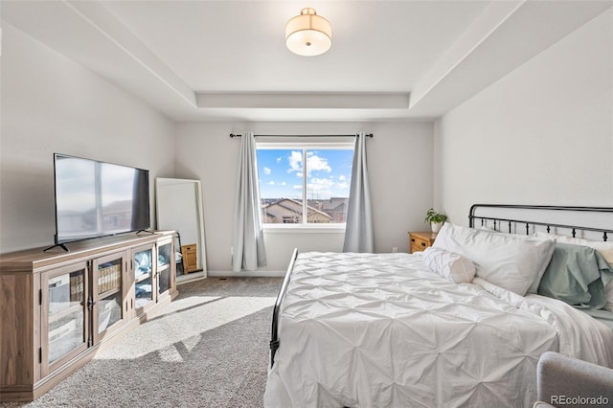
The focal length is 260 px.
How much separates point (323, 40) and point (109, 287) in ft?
8.86

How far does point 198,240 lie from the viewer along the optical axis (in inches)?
161

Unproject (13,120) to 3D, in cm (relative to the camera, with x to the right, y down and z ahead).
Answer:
(-214, -61, 190)

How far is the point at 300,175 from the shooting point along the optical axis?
14.3ft

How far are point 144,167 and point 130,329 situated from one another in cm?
197

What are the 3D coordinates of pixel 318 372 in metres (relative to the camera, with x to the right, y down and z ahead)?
(0.06, 0.84, 1.29)

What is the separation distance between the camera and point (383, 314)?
141 centimetres

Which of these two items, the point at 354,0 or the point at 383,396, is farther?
the point at 354,0

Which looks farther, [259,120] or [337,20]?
[259,120]

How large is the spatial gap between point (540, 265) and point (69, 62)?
158 inches

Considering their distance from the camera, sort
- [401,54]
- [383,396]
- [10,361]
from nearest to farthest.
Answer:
[383,396] < [10,361] < [401,54]

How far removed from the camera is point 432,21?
82.4 inches

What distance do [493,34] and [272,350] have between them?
8.56 ft

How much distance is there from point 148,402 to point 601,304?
2775 mm

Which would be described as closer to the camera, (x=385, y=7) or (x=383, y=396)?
(x=383, y=396)

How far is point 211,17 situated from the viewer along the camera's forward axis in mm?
2051

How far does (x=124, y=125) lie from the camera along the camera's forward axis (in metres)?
3.05

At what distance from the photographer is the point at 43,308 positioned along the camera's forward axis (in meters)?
1.71

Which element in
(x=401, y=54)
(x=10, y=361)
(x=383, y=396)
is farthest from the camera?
(x=401, y=54)

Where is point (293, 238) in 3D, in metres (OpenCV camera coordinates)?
(-0.21, 0.57, 4.24)

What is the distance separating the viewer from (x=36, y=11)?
172cm

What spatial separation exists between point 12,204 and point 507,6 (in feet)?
12.3

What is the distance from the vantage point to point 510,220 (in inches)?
98.3
